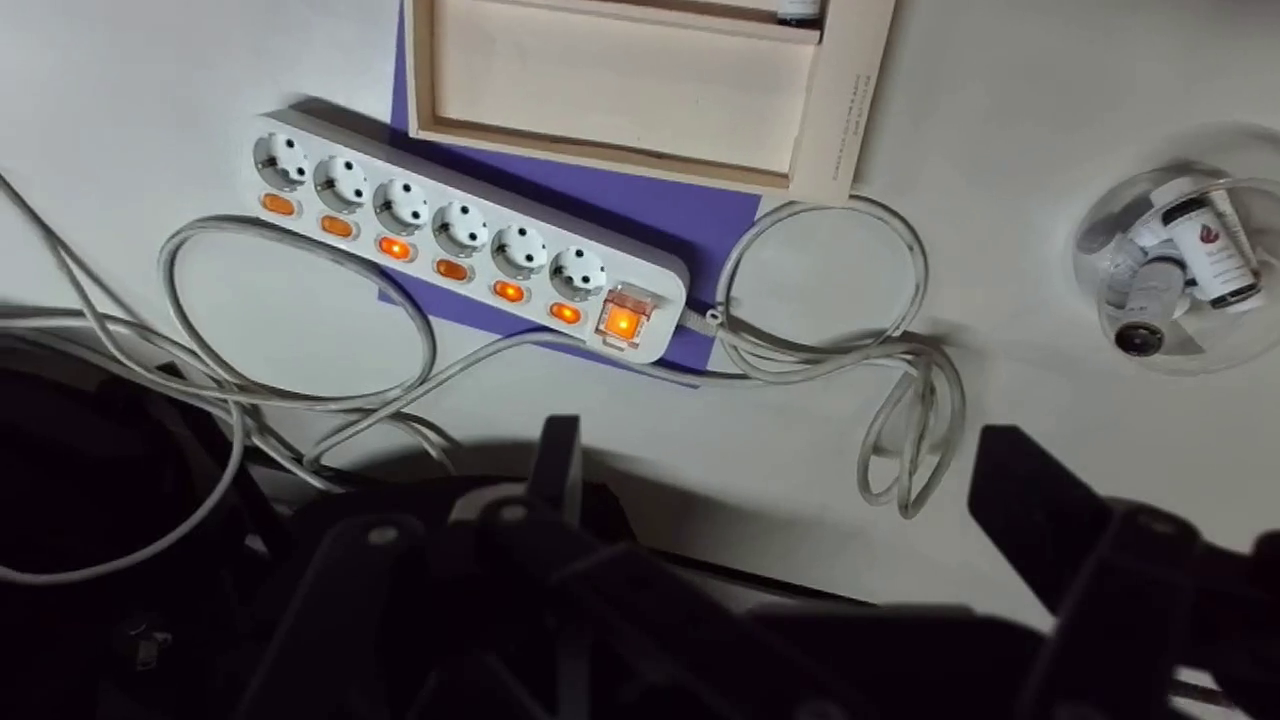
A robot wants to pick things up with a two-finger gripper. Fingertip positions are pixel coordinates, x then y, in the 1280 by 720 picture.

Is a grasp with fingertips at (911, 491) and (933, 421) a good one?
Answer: No

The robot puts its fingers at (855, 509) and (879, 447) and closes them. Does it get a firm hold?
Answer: Yes

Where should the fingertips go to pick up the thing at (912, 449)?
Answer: [[887, 436], [956, 477]]

